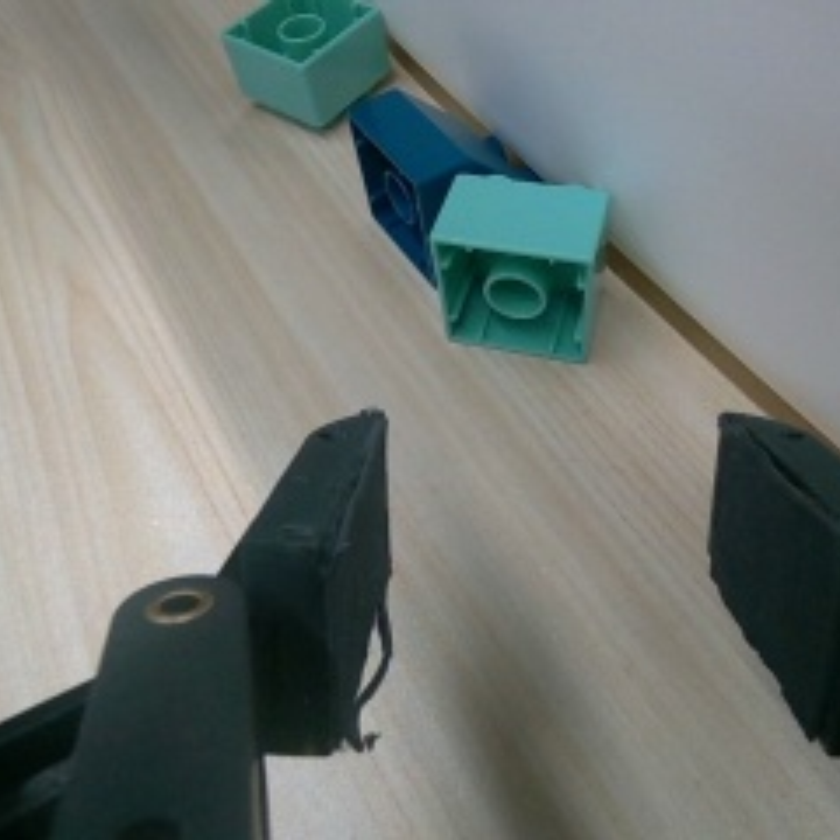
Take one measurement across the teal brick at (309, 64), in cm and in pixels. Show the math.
Real size ~ 4.2 cm
Edges: (232, 64), (386, 64)
Size in the image = 386 - 232 = 154 px
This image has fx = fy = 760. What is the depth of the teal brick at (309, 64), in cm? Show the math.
Depth = focal length * real size / size in the image = 760 * 4.2 / 154 = 20.7 cm
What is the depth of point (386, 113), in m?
0.166
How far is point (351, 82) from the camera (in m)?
0.208
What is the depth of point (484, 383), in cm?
16.4
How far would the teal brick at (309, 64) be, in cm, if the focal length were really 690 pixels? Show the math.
Depth = focal length * real size / size in the image = 690 * 4.2 / 154 = 18.8 cm
